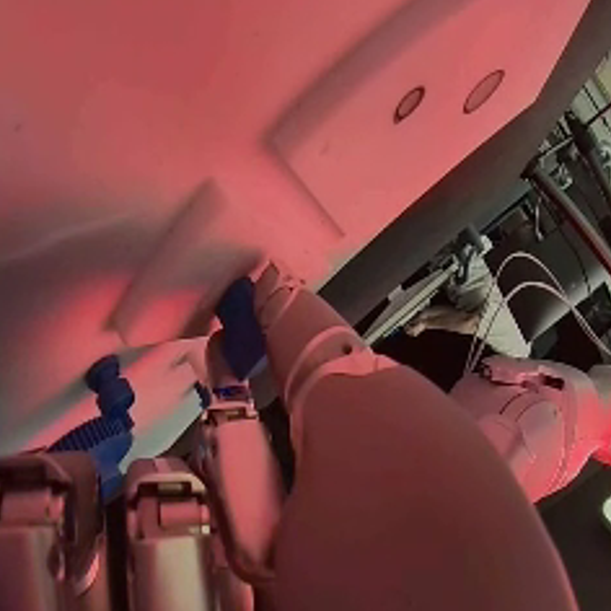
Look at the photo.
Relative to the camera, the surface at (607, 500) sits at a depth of 1.62 m.
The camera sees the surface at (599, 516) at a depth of 1.58 m.
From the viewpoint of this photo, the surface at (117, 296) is 0.10 m away.
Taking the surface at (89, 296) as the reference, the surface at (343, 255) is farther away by 0.13 m.
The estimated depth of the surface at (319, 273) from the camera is 0.21 m.
